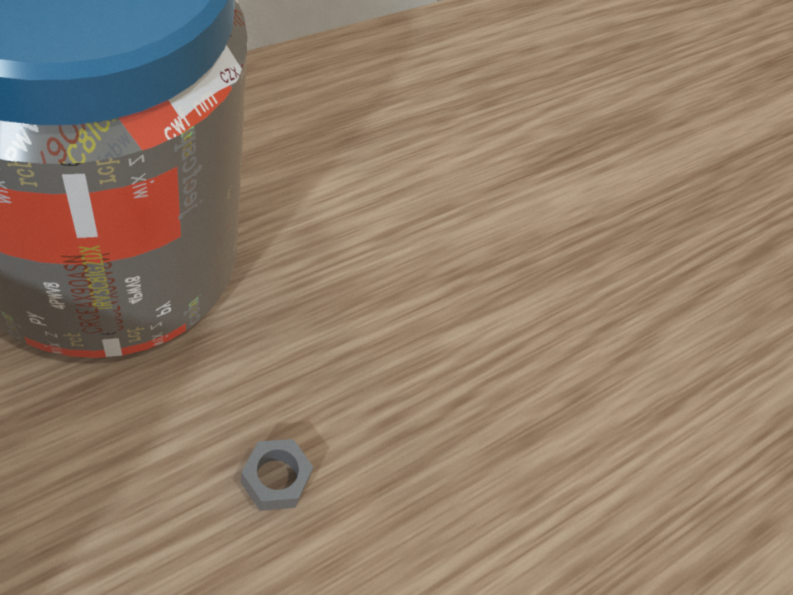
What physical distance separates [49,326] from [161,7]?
9.2 centimetres

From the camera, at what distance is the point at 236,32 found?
17.2 cm

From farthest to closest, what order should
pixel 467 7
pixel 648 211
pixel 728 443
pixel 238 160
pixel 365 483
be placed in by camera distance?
pixel 467 7
pixel 648 211
pixel 728 443
pixel 365 483
pixel 238 160

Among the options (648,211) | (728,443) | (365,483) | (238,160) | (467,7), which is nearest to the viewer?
(238,160)

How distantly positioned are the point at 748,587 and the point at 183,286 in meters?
0.177

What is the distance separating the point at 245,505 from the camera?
0.207m

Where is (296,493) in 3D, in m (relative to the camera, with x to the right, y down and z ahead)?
(-0.026, 0.050, 0.203)

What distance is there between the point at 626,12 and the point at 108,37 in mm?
275

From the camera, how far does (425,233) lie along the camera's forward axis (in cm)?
26.6

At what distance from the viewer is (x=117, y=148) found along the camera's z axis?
0.495 feet

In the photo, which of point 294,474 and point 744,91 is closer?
point 294,474

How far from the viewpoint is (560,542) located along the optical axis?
219mm

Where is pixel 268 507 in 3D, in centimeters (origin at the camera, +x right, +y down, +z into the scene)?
(-3.3, 5.5, 20.6)

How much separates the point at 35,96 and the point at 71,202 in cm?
2.6

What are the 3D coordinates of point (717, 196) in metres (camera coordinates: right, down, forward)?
(0.123, -0.039, 0.303)

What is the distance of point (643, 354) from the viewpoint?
10.14 inches

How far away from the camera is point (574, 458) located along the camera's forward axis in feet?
0.765

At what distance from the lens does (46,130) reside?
0.146 m

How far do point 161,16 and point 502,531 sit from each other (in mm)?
154

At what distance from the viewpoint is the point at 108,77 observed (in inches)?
5.45

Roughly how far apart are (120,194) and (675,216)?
207mm

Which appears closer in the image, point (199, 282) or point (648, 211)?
point (199, 282)

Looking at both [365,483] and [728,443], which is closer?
[365,483]
